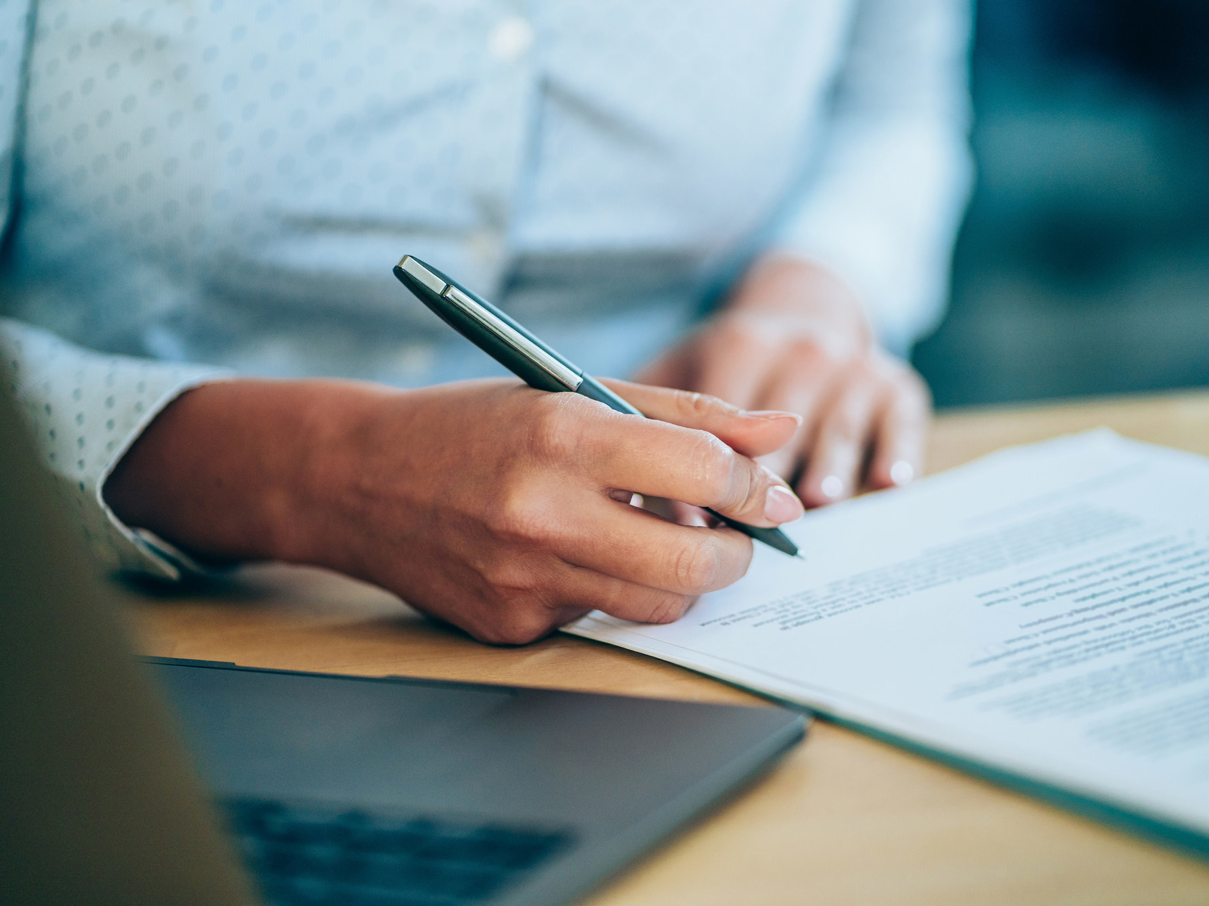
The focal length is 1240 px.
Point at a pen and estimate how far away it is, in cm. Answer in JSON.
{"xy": [529, 357], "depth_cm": 31.7}
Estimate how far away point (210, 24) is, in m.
0.430
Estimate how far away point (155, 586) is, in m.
0.391
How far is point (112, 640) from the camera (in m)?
0.184
